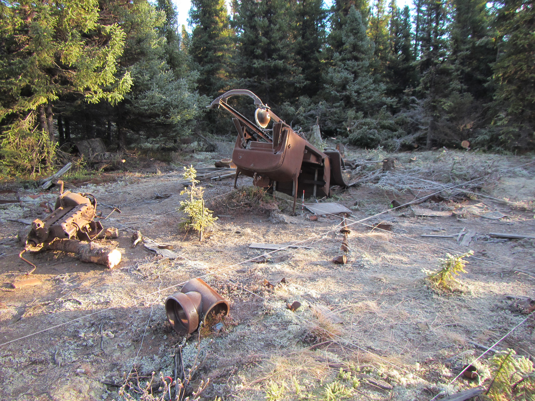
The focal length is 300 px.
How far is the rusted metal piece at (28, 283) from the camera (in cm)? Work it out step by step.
Opposite edges: (10, 285), (41, 281)
True size ≈ 35.1 cm
Apparent size = sqrt((41 - 10)^2 + (285 - 281)^2) = 31 px
Depth = focal length * true size / apparent size = 300 * 35.1 / 31 = 339.7 cm
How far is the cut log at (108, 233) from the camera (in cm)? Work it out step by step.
Opposite edges: (98, 234), (118, 234)
True size ≈ 31.2 cm
Apparent size = 118 - 98 = 20 px
Depth = focal length * true size / apparent size = 300 * 31.2 / 20 = 468.0 cm
